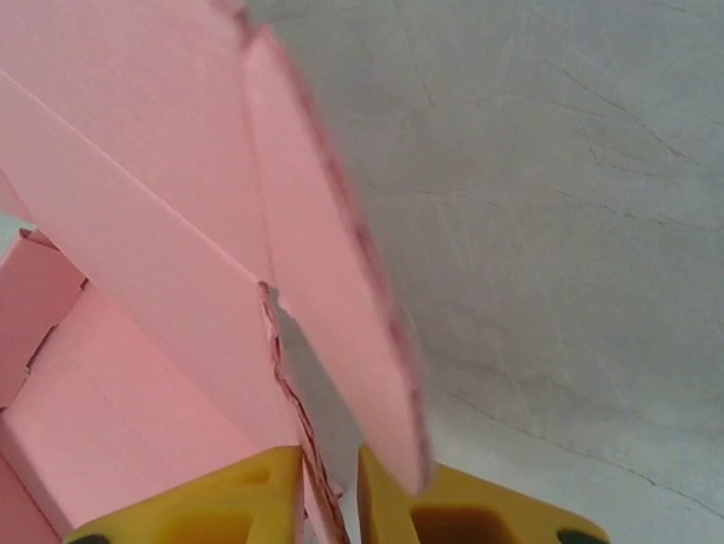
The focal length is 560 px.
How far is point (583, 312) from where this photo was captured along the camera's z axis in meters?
0.18

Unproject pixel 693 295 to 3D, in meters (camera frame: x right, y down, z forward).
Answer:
(0.097, 0.007, 0.171)

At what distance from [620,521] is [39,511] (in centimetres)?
22.3

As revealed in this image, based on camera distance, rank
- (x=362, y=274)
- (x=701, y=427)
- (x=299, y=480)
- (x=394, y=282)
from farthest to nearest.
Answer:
(x=394, y=282) > (x=701, y=427) > (x=299, y=480) > (x=362, y=274)

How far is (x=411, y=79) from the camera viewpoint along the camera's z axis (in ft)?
0.70

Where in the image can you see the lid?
[115,195]

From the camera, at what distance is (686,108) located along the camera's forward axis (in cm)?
18.1

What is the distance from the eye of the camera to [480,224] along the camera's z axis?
0.641ft

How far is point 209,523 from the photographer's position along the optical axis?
0.07 metres

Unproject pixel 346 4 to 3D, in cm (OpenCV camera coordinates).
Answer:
(-0.7, -11.1, 23.0)

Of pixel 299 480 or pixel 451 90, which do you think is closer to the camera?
pixel 299 480

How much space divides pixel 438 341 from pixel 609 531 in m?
0.07

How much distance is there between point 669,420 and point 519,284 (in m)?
0.06

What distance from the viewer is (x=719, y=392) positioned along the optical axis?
0.540ft

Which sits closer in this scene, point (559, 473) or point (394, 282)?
point (559, 473)

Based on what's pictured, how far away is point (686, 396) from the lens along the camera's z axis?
0.17m

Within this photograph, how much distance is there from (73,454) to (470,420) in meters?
0.16

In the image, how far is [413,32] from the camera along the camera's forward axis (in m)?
0.22

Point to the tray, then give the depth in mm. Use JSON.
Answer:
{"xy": [2, 422], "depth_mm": 241}
